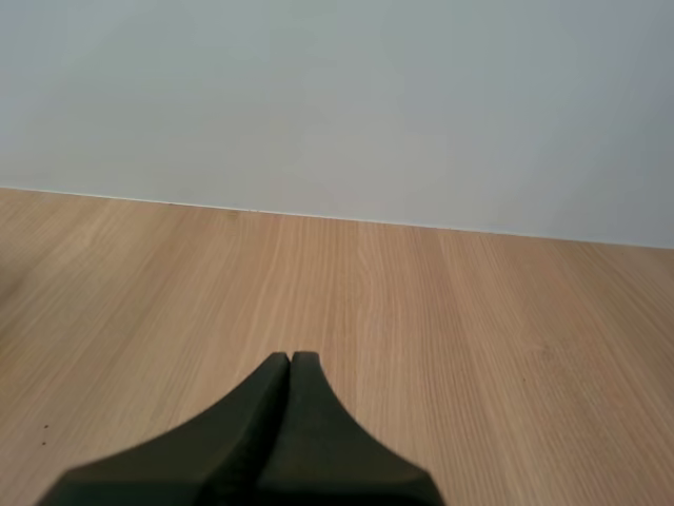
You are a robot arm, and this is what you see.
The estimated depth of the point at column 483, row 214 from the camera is 42.6 cm.
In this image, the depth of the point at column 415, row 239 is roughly 41.5 cm.
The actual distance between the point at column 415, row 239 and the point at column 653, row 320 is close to 21.5 cm.
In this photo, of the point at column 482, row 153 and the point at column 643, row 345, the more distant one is the point at column 482, row 153.
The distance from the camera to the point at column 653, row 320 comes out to 34.3 cm.
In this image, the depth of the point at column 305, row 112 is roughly 37.1 cm.
